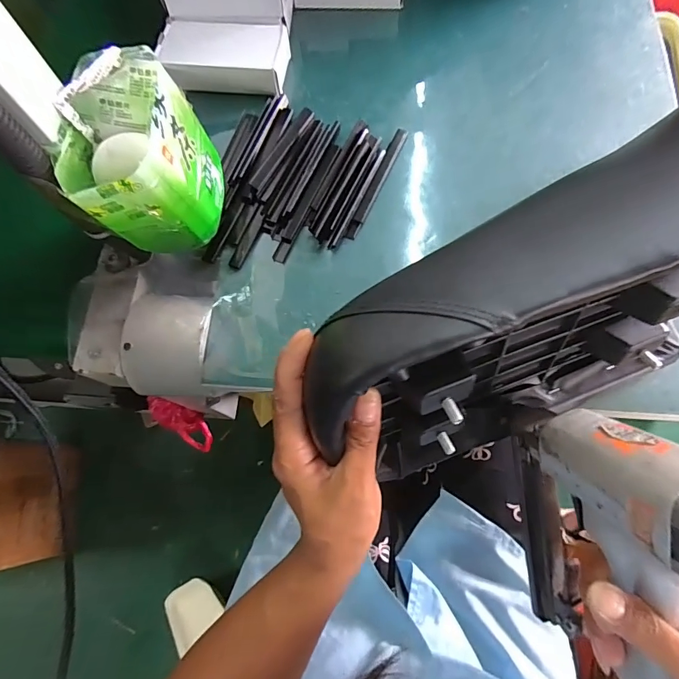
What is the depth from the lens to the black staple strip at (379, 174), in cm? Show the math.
Opposite edges: (404, 129), (355, 224)
Actual span across the view ≈ 10.0 cm
Span in pixels = √((404 - 355)² + (224 - 129)²) = 107 px
Focal length ≈ 410 px
Depth = focal length · actual span / span in pixels = 410 · 10.0 / 107 = 38.3 cm
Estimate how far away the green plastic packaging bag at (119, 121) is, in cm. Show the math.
Opposite edges: (144, 45), (145, 251)
Actual span across the view ≈ 15.0 cm
Span in pixels = √((145 - 144)² + (251 - 45)²) = 206 px
Depth = focal length · actual span / span in pixels = 410 · 15.0 / 206 = 29.9 cm
